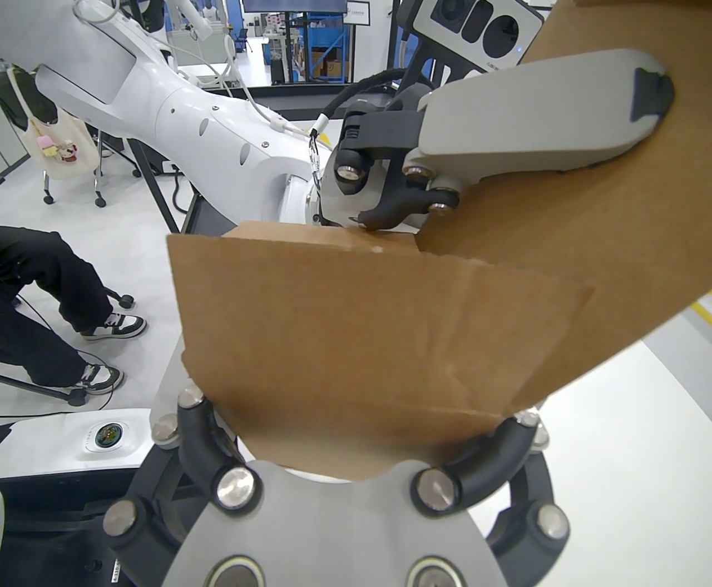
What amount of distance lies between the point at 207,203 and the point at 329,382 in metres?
1.024

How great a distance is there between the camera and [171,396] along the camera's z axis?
0.085 m

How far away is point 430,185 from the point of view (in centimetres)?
8.5

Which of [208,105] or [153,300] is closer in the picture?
[208,105]

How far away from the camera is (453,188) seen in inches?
3.17

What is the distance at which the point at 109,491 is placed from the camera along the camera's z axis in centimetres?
46.6

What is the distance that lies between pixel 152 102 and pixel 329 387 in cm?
34.9

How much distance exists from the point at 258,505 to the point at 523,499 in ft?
0.223

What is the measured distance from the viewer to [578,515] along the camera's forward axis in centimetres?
24.1

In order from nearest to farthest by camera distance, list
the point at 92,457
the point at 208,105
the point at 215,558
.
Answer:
the point at 215,558, the point at 208,105, the point at 92,457

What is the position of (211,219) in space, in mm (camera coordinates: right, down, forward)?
(-433, -213, 858)

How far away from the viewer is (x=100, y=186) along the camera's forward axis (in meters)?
1.554

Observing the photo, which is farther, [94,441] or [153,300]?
[153,300]

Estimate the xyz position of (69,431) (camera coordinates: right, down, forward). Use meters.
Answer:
(-0.516, 0.270, 0.465)

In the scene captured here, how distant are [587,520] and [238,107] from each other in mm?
538

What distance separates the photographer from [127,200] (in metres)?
1.475

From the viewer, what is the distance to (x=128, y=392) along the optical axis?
31.29 inches

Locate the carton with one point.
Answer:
(379,333)
